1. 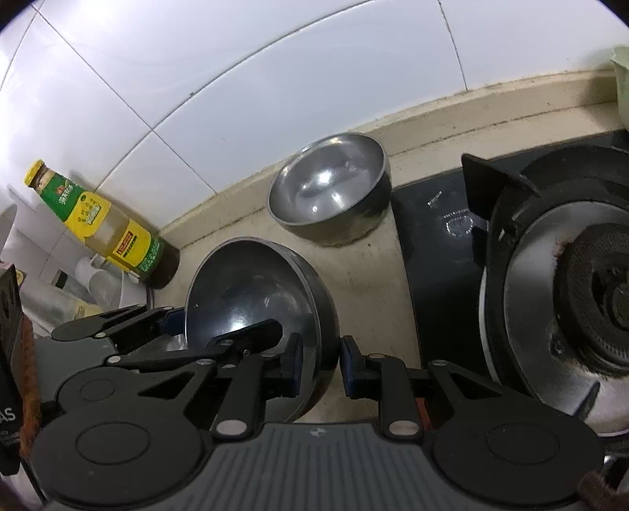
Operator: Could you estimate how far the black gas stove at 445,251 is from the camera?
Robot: 21.1 cm
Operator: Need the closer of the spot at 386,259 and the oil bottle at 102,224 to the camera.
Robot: the spot at 386,259
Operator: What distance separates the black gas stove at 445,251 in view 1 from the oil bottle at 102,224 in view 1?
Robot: 38.0 cm
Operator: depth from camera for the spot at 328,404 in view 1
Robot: 19.9 cm
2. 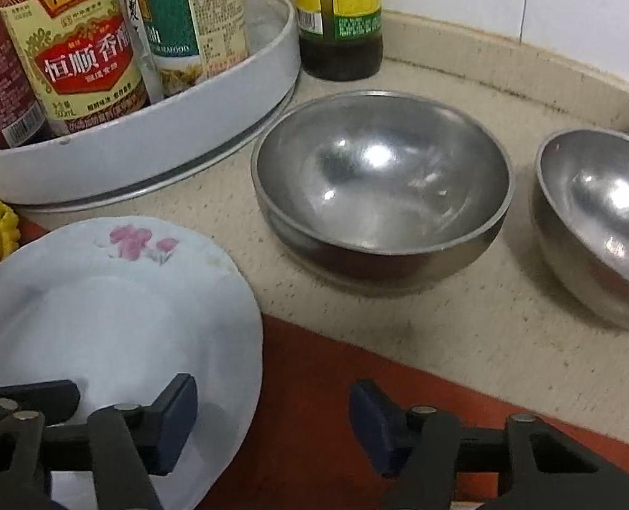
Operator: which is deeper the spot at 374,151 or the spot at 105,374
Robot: the spot at 374,151
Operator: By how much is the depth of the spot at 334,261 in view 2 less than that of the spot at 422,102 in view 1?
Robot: 8.1 cm
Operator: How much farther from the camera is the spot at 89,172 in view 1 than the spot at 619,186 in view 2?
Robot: 9.1 cm
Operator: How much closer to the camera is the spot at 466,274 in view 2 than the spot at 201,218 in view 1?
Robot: 15.6 cm
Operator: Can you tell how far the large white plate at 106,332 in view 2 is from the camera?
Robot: 19.0 cm
